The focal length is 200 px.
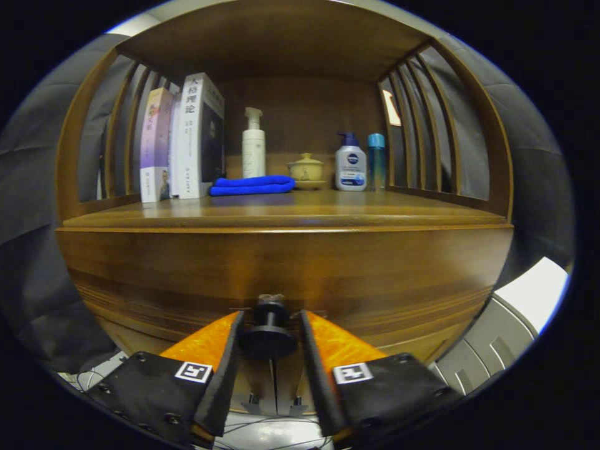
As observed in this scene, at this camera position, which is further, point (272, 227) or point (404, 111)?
point (404, 111)

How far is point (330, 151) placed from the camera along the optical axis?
17.80 inches

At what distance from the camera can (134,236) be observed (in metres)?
0.12

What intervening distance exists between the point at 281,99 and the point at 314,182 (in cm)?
27.2

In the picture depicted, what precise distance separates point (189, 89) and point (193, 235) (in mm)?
304

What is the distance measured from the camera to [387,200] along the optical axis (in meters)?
0.23

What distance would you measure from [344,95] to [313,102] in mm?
89

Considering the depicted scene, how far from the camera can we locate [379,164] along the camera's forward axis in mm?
379

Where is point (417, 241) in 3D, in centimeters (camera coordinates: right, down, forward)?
(8.8, 1.3, 13.4)

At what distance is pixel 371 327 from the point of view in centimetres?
14.7

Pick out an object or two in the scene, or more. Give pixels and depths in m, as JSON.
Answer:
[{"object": "lidded cup", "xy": [305, 169], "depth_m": 0.366}, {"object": "countertop stand books", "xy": [184, 140], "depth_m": 0.248}, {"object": "white pump bottle", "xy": [252, 147], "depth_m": 0.340}, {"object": "wooden cabinet", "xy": [283, 274], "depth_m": 0.131}, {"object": "folded blue cloth", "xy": [252, 184], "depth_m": 0.305}, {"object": "dark drawer knob", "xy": [269, 331], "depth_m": 0.099}]

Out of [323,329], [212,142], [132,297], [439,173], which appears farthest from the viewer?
[212,142]

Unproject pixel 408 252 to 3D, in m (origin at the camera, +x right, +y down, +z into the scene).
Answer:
(0.081, 0.022, 0.135)

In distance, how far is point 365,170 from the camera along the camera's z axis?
384 millimetres

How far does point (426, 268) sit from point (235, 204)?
7.10 inches

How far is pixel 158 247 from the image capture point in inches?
4.79

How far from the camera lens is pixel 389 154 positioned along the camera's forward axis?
0.43 metres

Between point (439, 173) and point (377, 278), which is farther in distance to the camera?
point (439, 173)
